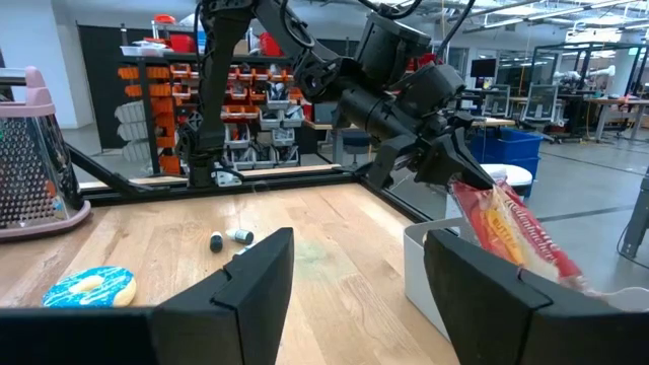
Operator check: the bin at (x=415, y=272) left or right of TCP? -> right
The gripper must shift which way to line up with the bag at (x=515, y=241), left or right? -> right
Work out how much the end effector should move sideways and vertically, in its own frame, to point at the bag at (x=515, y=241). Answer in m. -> 0.162 meters to the right, 0.098 meters down
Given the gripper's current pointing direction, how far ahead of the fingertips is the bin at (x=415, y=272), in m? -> about 0.211 meters
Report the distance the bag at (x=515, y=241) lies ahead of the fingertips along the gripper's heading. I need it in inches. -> about 6.7 inches
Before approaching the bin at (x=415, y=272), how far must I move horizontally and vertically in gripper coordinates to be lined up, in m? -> 0.086 meters to the right, 0.161 meters down
